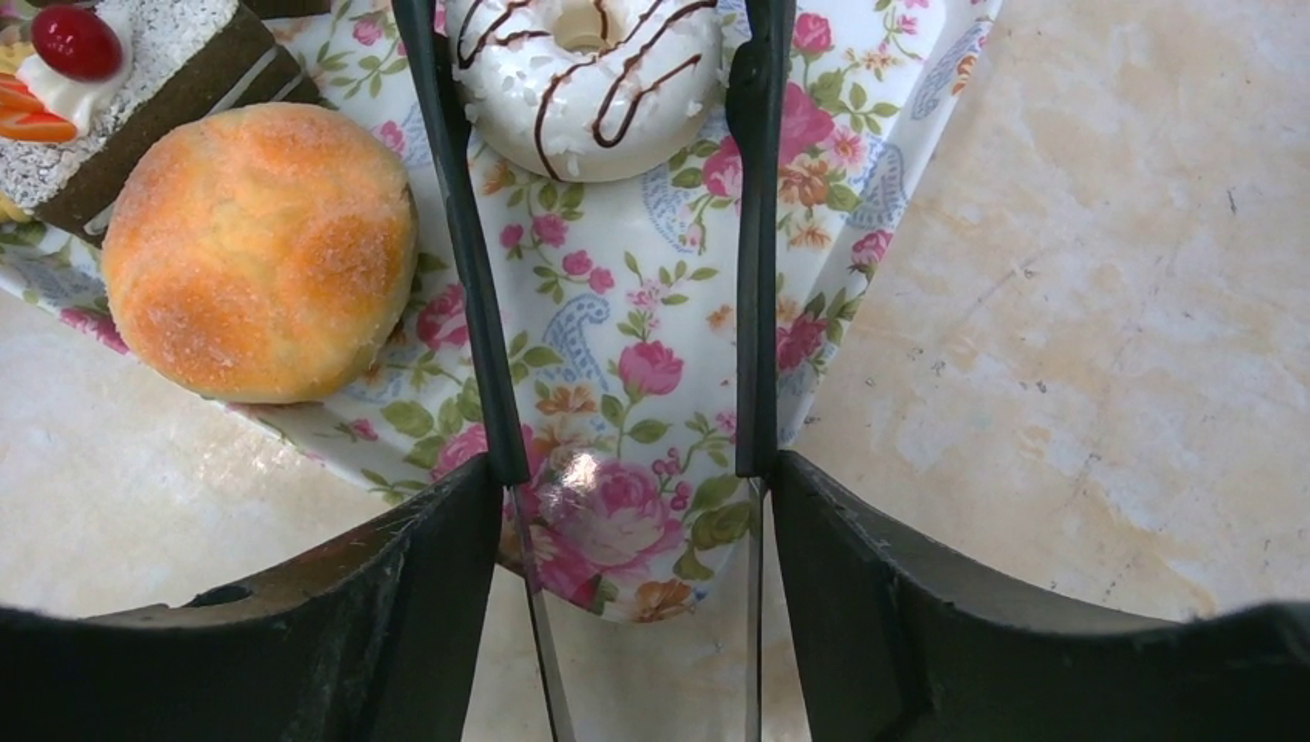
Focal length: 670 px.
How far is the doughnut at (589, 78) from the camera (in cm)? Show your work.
Real size ≈ 6.1 cm
Edges: (461, 91), (720, 91)
Apparent size = 720 - 461 = 259 px
Distance from the camera = focal length * real size / apparent size = 670 * 6.1 / 259 = 15.8 cm
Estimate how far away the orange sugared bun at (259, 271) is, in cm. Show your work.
Real size ≈ 6.3 cm
Edges: (259, 105), (259, 402)
Apparent size = 402 - 105 = 297 px
Distance from the camera = focal length * real size / apparent size = 670 * 6.3 / 297 = 14.2 cm
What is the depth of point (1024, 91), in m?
0.196
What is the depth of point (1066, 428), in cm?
17.5
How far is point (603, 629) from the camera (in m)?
0.158
